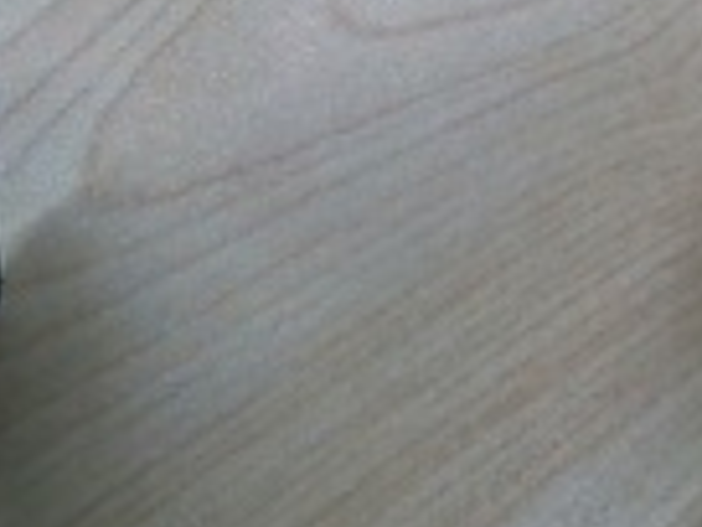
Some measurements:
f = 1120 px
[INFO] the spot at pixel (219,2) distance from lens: 4.5 inches.
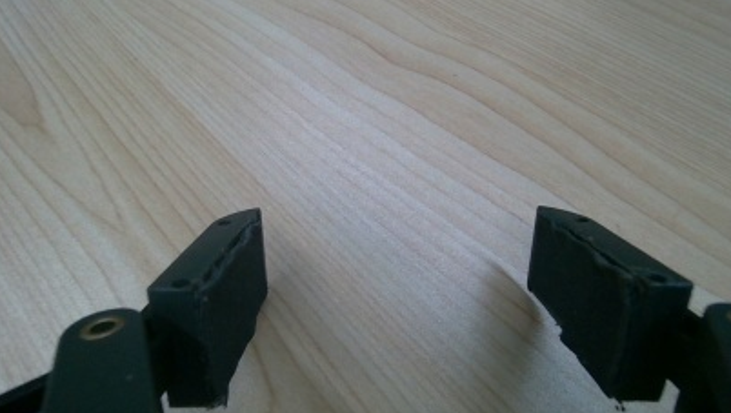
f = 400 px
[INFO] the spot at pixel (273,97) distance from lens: 5.5 inches.
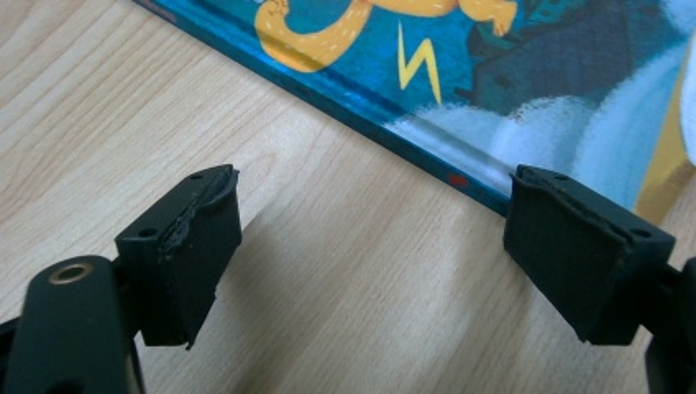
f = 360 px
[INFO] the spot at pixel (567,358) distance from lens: 3.6 inches.
